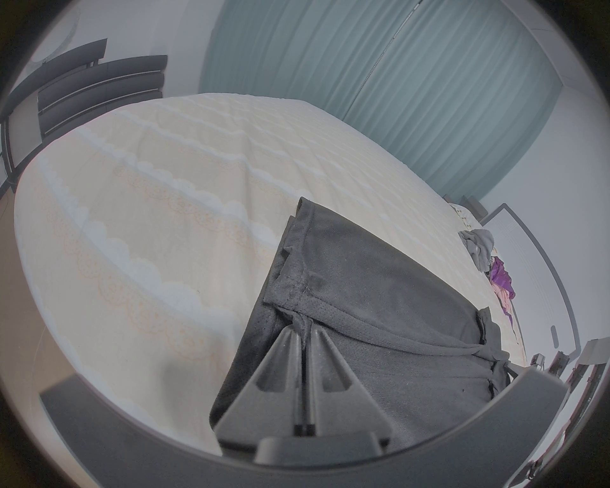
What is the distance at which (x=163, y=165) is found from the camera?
0.408 feet

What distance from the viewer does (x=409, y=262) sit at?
18.7 centimetres

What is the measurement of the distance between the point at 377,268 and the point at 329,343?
109 mm

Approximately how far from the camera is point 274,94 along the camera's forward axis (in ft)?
3.899

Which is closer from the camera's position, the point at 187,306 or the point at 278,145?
the point at 187,306

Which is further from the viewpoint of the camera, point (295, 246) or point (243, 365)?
point (295, 246)

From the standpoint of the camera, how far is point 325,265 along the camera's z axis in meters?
0.129

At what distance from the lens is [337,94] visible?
1.085 meters

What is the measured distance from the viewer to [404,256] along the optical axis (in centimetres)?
18.9

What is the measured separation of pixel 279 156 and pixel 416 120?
5.238 ft

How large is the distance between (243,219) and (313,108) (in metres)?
1.099

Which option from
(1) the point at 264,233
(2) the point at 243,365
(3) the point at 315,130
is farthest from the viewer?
(3) the point at 315,130

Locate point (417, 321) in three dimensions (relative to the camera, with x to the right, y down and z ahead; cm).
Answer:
(11.6, 7.9, 13.7)

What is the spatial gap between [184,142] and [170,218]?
5.36 inches

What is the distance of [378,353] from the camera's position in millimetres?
103

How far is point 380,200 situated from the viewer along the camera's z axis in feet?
0.966

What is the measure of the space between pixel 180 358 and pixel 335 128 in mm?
805

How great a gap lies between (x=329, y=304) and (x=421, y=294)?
138 millimetres

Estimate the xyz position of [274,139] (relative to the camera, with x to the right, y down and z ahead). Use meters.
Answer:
(-0.051, -0.184, 0.259)

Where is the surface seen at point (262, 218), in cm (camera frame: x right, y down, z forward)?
(-3.7, -2.3, 14.3)

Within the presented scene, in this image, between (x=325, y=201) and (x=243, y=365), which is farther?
(x=325, y=201)

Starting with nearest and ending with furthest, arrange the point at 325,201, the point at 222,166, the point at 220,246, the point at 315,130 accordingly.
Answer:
the point at 220,246 → the point at 222,166 → the point at 325,201 → the point at 315,130

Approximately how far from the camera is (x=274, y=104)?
1.626ft
